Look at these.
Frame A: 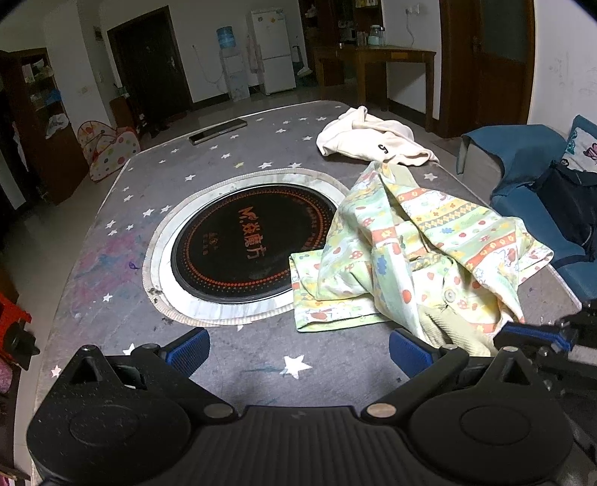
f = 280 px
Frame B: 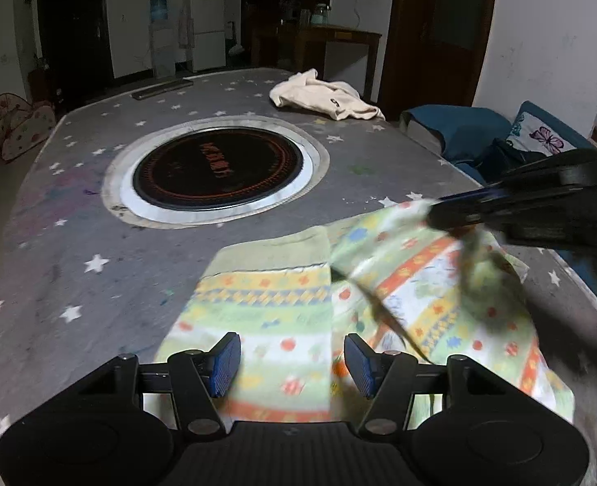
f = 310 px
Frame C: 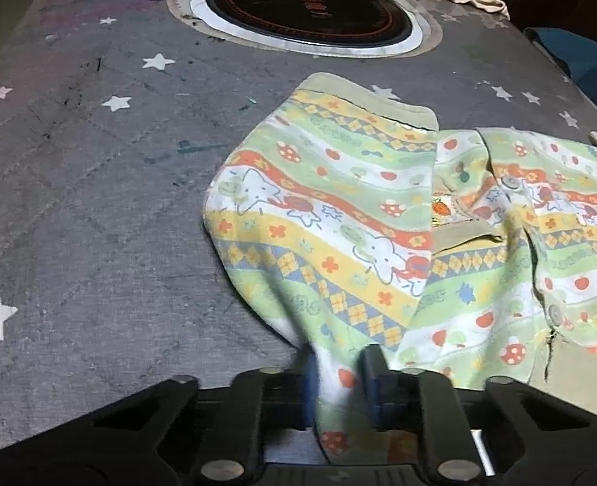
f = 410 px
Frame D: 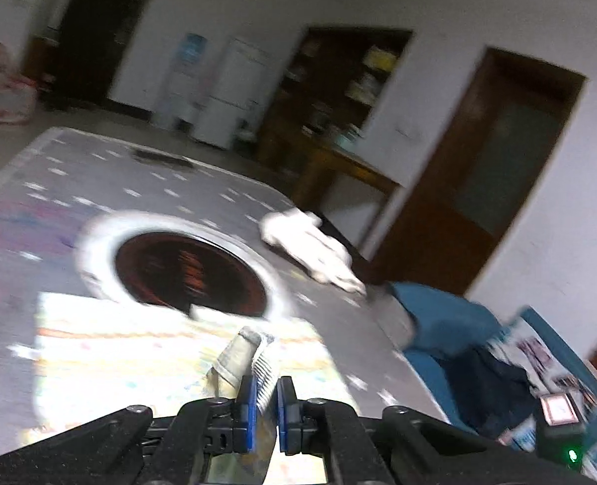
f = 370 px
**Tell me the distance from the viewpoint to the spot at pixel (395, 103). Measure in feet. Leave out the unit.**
9.5

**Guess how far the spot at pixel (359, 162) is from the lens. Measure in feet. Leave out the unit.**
8.0

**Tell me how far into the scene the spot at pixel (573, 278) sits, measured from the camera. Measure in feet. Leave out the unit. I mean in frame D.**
4.8

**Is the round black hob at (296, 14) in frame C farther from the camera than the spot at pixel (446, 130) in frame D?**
no

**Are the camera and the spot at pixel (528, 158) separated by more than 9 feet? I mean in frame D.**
no

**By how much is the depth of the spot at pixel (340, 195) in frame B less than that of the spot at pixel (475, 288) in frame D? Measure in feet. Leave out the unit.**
5.3

